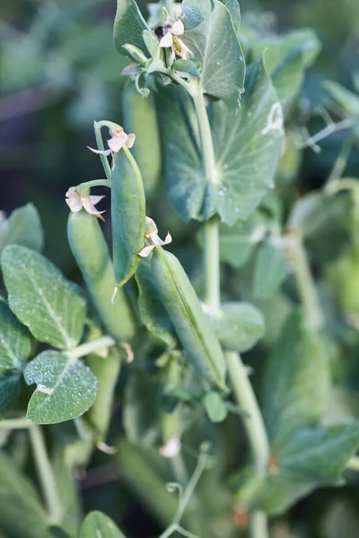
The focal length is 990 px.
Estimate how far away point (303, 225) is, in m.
0.623
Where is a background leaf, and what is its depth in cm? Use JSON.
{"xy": [295, 381], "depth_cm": 57.2}
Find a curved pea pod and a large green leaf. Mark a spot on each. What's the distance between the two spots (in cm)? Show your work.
Curved pea pod: pixel (188, 316), depth: about 44.0 cm
Large green leaf: pixel (232, 149), depth: about 48.5 cm
Gap in the image plane: about 8.3 cm
Depth gap = 48.5 - 44.0 = 4.5 cm
Total distance = sqrt(gap in the image plane^2 + depth gap^2) = sqrt(8.3^2 + 4.5^2) = 9.4 cm
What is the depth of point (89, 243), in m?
0.443
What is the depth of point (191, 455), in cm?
60.5
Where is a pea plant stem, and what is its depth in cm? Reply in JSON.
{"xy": [214, 304], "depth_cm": 49.8}
